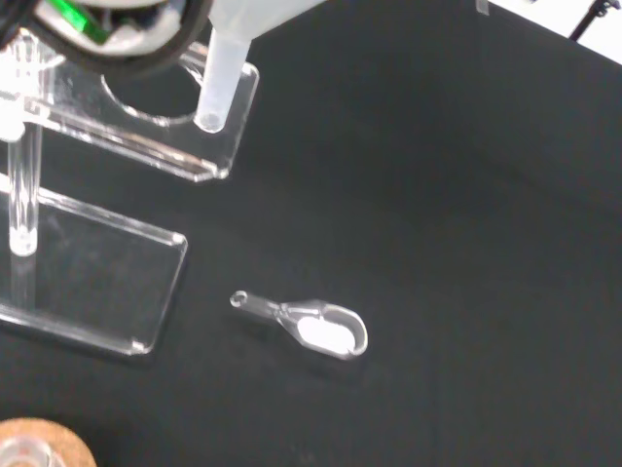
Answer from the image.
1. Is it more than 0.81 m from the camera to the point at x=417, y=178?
no
